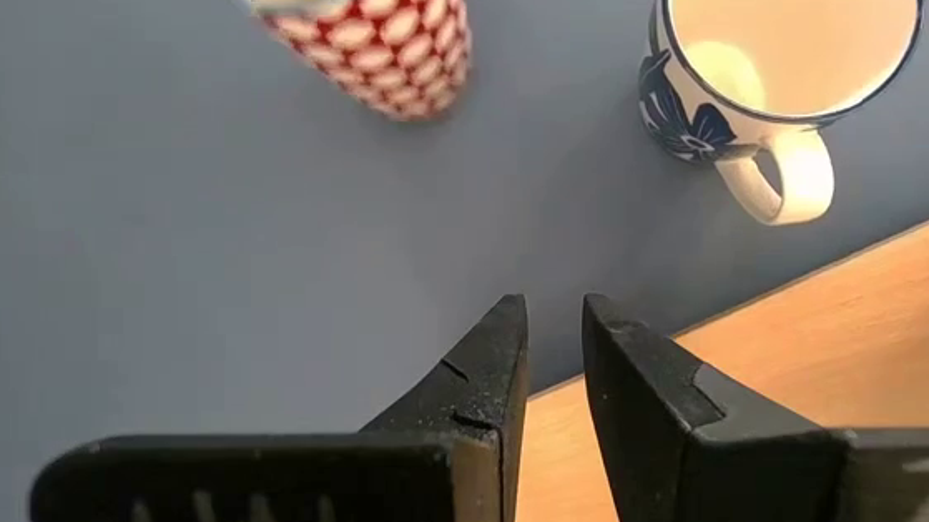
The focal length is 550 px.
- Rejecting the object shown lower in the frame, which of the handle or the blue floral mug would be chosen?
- the blue floral mug
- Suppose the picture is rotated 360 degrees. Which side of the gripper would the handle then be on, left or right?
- right
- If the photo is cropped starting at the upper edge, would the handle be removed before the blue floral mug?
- no
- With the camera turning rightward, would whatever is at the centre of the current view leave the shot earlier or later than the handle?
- earlier
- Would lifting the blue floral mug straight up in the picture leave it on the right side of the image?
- yes
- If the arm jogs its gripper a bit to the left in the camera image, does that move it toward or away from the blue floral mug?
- away from
